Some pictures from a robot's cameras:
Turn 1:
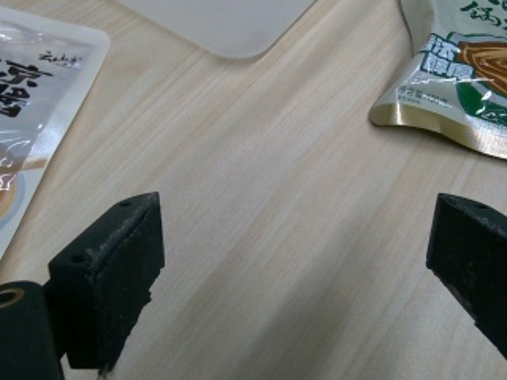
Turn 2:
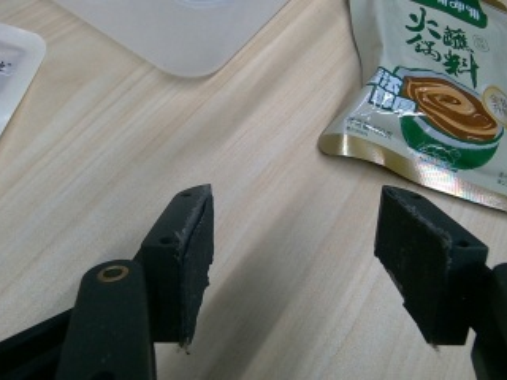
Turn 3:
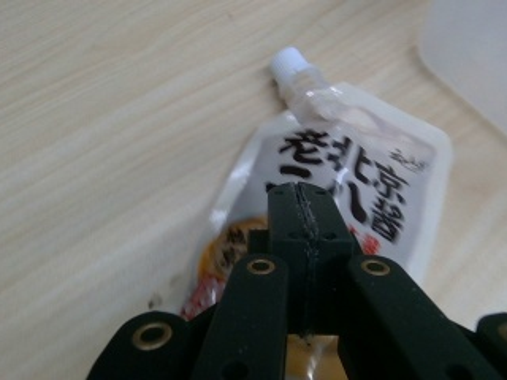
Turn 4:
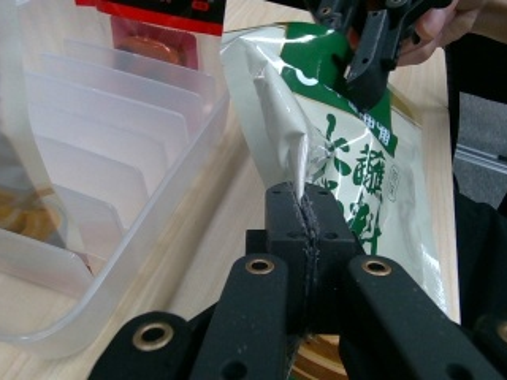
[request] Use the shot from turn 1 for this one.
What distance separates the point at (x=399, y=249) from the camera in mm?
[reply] 136
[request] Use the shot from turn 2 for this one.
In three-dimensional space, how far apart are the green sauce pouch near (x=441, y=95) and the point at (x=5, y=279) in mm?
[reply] 210
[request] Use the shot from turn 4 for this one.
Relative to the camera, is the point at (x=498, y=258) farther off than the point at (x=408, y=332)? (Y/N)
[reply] Y
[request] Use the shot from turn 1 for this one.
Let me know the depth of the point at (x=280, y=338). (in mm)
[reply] 122
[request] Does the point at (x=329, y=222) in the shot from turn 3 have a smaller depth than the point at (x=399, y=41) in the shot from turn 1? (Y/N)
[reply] Y
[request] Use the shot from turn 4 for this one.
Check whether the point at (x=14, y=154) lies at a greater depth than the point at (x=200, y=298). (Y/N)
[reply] N
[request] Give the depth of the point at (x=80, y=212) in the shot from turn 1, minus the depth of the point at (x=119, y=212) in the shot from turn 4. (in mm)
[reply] -72
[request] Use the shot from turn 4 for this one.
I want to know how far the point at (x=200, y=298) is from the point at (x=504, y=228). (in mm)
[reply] 295
